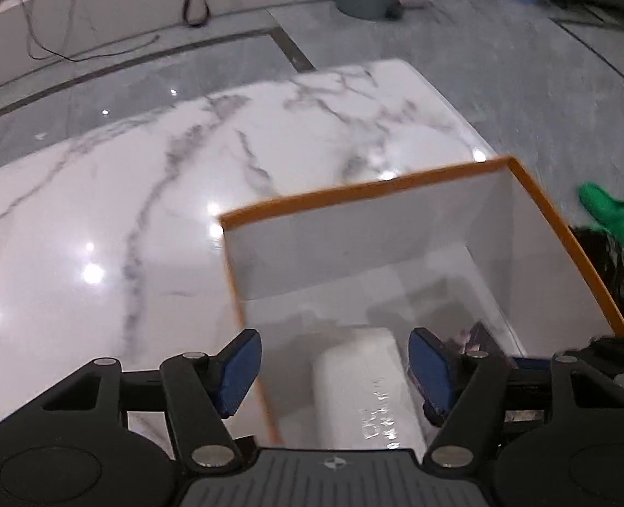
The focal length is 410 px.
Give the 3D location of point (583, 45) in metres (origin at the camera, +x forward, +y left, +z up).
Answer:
(1.614, -1.447, 1.114)

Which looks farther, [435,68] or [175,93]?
[435,68]

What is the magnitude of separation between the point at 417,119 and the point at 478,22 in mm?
1553

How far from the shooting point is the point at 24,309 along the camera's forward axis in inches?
12.19

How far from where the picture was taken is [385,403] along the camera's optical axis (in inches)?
10.09

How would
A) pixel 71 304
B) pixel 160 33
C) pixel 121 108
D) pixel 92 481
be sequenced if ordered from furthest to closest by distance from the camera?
pixel 160 33, pixel 121 108, pixel 71 304, pixel 92 481

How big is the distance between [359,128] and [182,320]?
28.6 centimetres

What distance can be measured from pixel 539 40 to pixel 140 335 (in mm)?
2054

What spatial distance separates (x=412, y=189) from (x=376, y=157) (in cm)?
16.9

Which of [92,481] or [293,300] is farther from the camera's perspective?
[293,300]

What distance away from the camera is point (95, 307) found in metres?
0.32

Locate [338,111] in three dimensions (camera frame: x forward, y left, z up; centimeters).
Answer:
(46.6, -3.1, 17.0)

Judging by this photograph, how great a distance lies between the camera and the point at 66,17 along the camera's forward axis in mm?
1124

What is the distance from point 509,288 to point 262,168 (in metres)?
0.26

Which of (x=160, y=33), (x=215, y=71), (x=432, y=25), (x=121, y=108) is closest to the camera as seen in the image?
(x=121, y=108)

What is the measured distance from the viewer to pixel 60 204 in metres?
0.37

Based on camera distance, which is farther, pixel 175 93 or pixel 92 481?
pixel 175 93

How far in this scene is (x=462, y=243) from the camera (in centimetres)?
36.2

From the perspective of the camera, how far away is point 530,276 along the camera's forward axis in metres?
0.29

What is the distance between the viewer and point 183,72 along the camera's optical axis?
47.14 inches

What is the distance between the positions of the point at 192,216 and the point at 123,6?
1359 mm

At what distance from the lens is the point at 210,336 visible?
12.26 inches

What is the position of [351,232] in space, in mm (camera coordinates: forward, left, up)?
(287, -27, 15)
